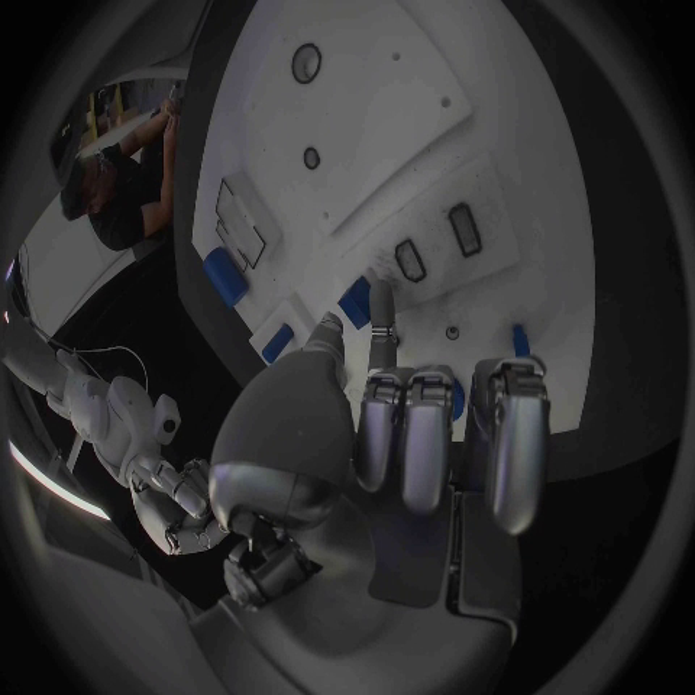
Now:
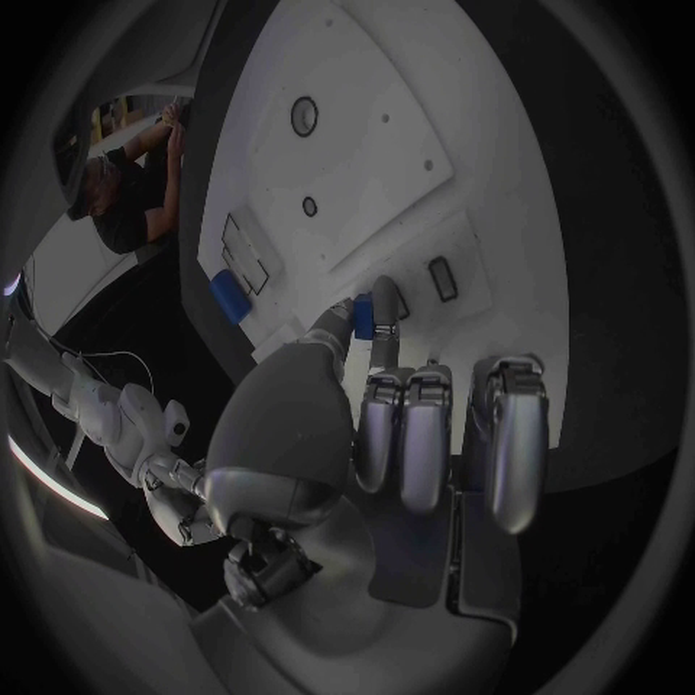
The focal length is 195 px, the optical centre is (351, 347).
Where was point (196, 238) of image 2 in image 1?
[190, 220]
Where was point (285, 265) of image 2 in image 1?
[284, 233]
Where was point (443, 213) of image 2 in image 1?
[462, 157]
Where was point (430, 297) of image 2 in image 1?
[451, 252]
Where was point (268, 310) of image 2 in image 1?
[266, 289]
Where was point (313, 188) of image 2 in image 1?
[315, 139]
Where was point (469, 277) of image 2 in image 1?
[494, 227]
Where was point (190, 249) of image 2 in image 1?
[184, 234]
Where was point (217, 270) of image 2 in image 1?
[211, 247]
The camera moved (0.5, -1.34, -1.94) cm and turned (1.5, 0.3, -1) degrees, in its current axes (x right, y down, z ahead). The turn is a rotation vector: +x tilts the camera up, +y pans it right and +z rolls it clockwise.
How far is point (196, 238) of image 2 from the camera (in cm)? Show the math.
In image 1: (190, 220)
Lens distortion: too large to triangulate
Depth: about 23.0 cm
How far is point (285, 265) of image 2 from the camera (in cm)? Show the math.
In image 1: (284, 233)
Lens distortion: too large to triangulate
Depth: about 17.1 cm
